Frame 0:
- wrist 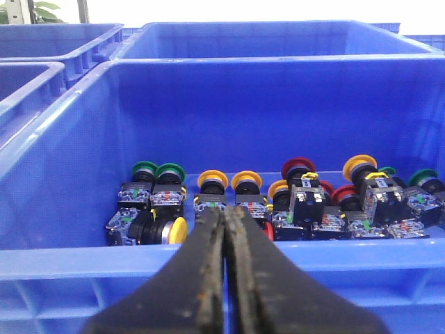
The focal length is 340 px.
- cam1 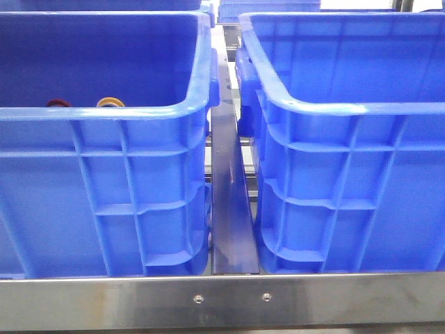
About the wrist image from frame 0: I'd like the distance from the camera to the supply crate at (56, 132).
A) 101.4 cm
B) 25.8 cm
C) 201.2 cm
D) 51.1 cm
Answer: B)
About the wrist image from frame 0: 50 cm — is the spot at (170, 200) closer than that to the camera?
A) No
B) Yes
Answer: B)
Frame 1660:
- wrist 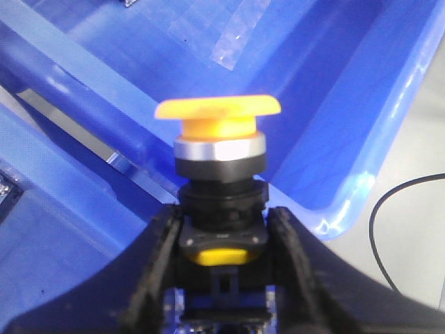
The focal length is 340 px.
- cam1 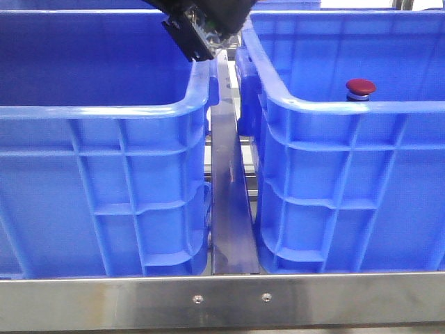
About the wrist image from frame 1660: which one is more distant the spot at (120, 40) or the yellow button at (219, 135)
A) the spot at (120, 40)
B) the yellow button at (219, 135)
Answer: A)
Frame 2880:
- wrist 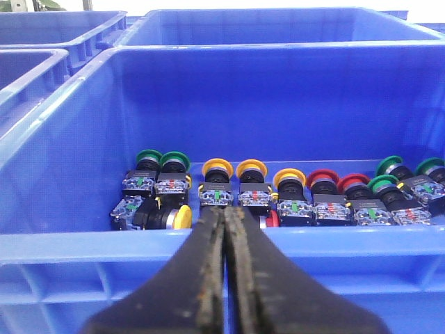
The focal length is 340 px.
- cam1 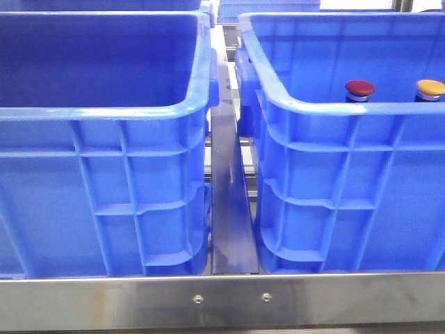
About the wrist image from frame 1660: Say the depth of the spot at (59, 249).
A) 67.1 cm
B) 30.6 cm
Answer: B)
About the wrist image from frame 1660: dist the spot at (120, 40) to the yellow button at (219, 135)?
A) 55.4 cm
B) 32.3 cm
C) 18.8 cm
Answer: B)
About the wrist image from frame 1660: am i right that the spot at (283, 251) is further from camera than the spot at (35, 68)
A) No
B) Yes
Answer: A)
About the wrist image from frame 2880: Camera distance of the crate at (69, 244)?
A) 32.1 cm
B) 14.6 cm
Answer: B)
